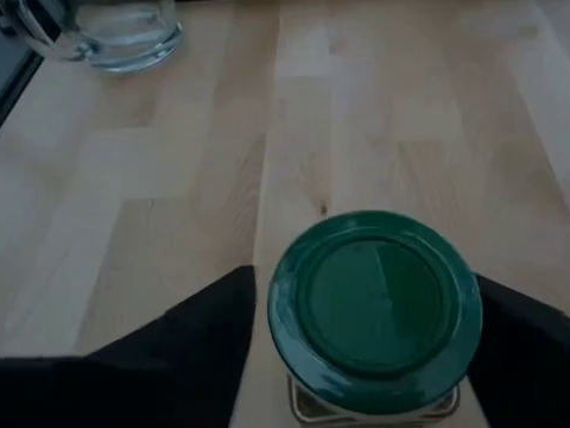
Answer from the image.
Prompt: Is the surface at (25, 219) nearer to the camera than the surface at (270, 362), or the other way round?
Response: The surface at (270, 362)

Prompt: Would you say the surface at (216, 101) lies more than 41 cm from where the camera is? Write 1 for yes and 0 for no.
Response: 0

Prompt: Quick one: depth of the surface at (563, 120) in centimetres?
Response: 23.3 cm

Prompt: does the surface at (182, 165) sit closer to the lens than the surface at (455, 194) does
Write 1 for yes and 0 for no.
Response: 0

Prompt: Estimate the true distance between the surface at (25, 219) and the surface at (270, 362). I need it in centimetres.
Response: 18.3 cm

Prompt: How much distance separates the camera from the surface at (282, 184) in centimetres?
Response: 23.7 cm

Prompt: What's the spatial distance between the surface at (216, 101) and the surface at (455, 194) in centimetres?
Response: 18.0 cm

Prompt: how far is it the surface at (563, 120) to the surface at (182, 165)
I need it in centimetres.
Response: 24.7 cm

